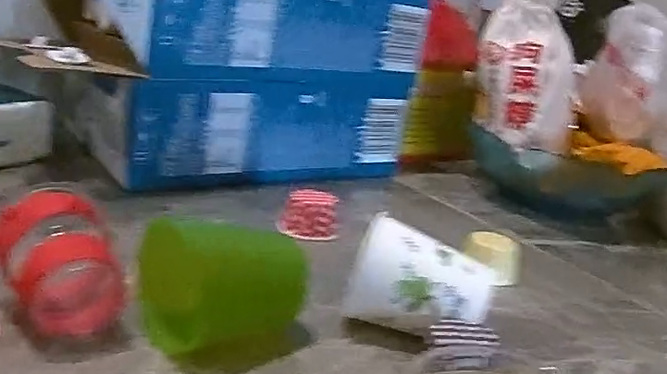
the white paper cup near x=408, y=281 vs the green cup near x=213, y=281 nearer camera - The green cup.
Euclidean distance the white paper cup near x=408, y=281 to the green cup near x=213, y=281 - 116 mm.
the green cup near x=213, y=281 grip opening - 64 mm.
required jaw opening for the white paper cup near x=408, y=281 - 56 mm.
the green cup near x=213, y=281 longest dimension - 95 mm.
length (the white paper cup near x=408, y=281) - 82 mm.
